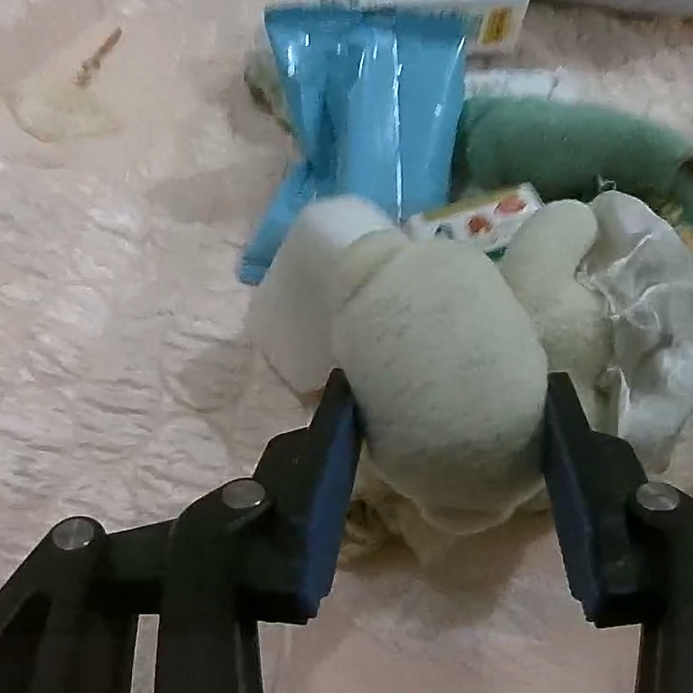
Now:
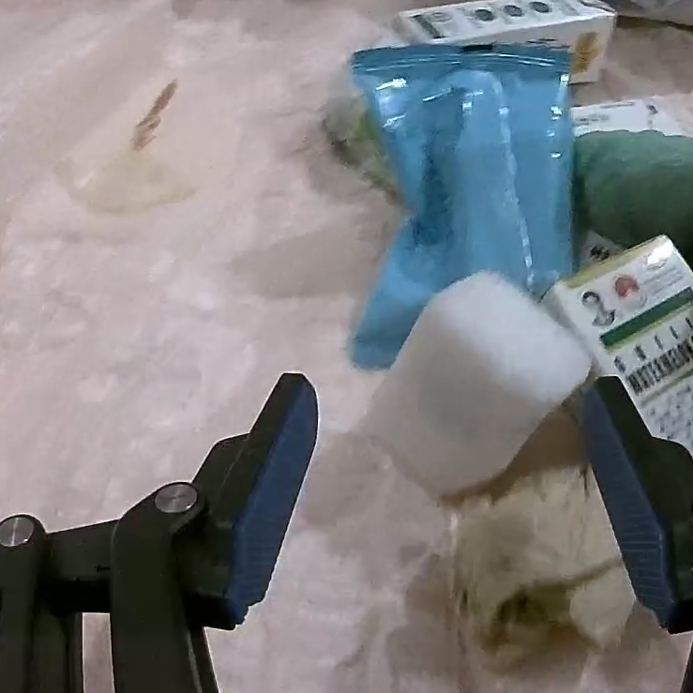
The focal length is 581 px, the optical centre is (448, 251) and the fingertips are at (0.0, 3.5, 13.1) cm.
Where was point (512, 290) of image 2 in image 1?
[365, 214]
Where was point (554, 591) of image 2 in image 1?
[389, 501]
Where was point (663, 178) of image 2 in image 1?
[536, 136]
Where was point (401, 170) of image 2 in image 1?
[299, 114]
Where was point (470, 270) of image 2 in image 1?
[336, 198]
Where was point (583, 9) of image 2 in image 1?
out of view
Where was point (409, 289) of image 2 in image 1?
[293, 217]
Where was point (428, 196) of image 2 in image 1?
[320, 138]
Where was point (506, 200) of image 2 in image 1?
[387, 145]
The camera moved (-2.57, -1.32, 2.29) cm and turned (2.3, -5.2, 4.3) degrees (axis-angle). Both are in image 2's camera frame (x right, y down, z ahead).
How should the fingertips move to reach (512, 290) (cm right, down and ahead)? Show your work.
Same point in image 1: (365, 214)
Lens distortion: small
Corrected for the turn = (365, 214) rotated by (-2.3, 5.2, -4.3) degrees = (417, 242)
Shift in x = 417 - 512 = -95 px
Pixels from centre = 417 - 448 = -31 px
Depth = (focal length * move right - pixels from centre * move ahead) / shift = (581 * (-2.57) - (-31) * 2.29) / (-95) = (-1493.17 - (-70.99)) / (-95) = -1422.18 / (-95) = 15.0 cm
Right of the camera = (x - centre x) * depth / focal length = (512 - 448) * 15.0 / 581 = 1.7 cm
Down from the camera = (y - centre y) * depth / focal length = (290 - 251) * 15.0 / 581 = 1.0 cm
From the fingertips = (right, down, depth) - fingertips = (1.7, 1.0, 15.0) - (0.0, 3.5, 13.1) = (1.7, -2.5, 1.9) cm
Between the fingers? no
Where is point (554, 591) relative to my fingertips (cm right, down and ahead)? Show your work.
Same point in image 1: (389, 501)
Lens distortion: too large to triangulate
Estimated depth ≈ 11.8 cm
Right of the camera ≈ 2.5 cm
Down from the camera ≈ 8.0 cm
From the fingertips = (right, down, depth) - fingertips = (2.5, 8.0, 11.8) - (0.0, 3.5, 13.1) = (2.5, 4.5, -1.3) cm
Between the fingers? no
